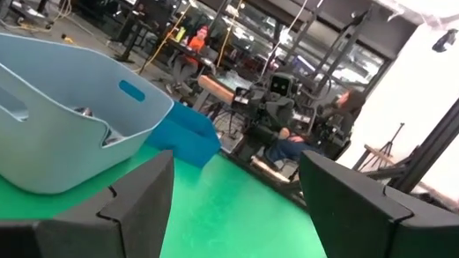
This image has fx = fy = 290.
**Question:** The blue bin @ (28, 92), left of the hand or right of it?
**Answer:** left

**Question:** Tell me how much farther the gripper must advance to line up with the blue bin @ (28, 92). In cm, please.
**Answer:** 15.3

